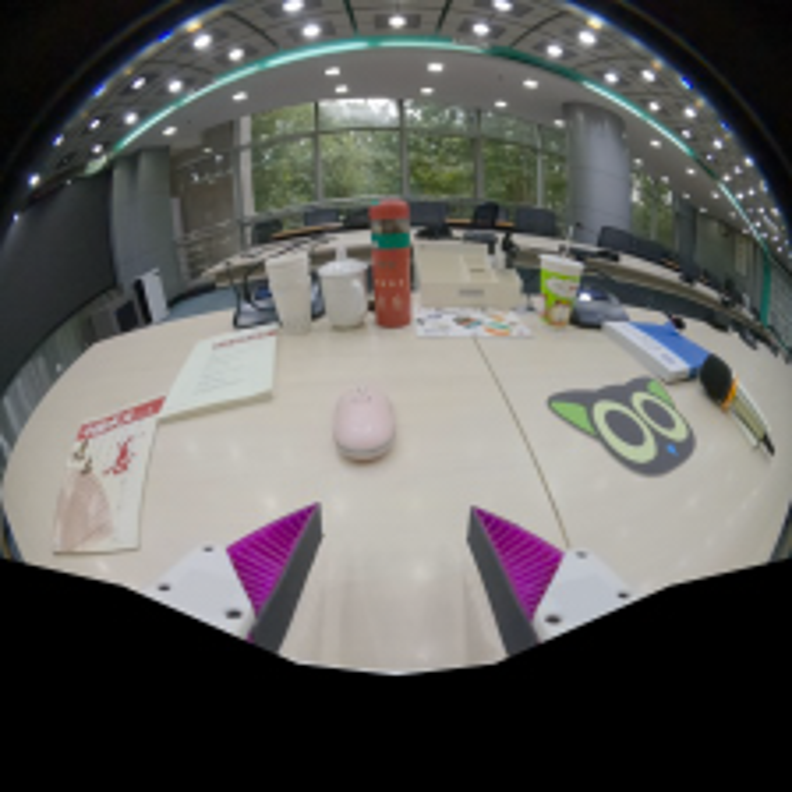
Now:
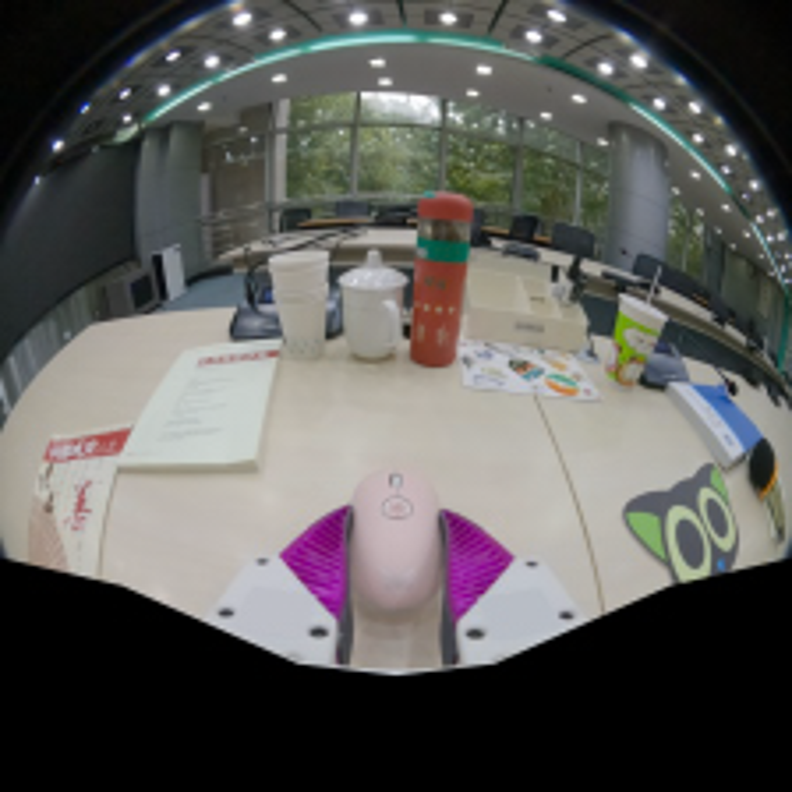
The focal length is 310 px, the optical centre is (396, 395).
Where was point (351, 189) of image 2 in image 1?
[317, 196]
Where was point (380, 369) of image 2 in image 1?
[354, 334]
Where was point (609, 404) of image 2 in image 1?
[540, 339]
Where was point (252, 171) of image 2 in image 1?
[220, 189]
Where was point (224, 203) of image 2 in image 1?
[195, 224]
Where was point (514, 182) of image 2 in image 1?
[476, 172]
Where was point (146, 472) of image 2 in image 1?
[184, 417]
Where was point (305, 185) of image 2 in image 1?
[272, 197]
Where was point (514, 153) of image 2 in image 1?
[473, 144]
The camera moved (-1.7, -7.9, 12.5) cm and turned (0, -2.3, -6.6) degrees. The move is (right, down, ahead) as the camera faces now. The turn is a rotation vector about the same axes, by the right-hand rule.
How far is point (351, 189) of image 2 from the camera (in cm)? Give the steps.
In image 1: (317, 196)
Lens distortion: too large to triangulate
Estimated depth ≈ 412.8 cm
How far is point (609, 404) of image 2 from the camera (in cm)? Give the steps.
In image 1: (540, 339)
Lens distortion: too large to triangulate
Estimated depth ≈ 35.5 cm
